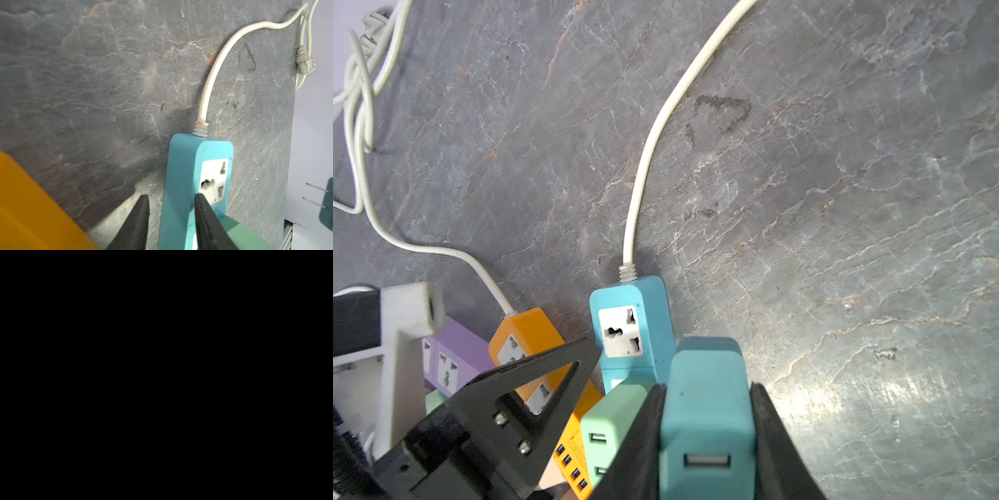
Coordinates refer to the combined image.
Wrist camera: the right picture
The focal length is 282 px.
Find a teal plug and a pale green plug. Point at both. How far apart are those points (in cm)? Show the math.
Teal plug: at (707, 415), depth ≈ 7.4 cm
Pale green plug: at (610, 420), depth ≈ 15.4 cm
Gap in the image plane ≈ 7.2 cm
Depth gap = 15.4 − 7.4 = 8.0 cm
Straight-line distance = √(gap in the image plane² + depth gap²) = √(7.2² + 8.0²) = 10.8 cm
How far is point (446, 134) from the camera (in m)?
0.319
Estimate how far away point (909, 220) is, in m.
0.160
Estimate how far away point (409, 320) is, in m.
0.165
